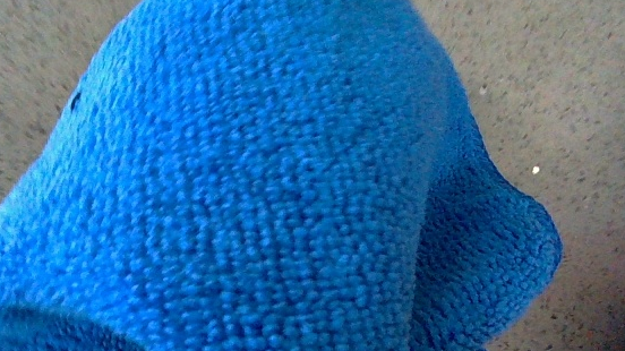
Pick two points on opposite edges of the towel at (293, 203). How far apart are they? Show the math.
Actual size ~ 10.2 cm
Endpoints: (1, 203), (539, 203)
Apparent size = 539 - 1 = 538 px
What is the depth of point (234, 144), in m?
0.07
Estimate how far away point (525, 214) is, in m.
0.09
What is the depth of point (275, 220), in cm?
6.2
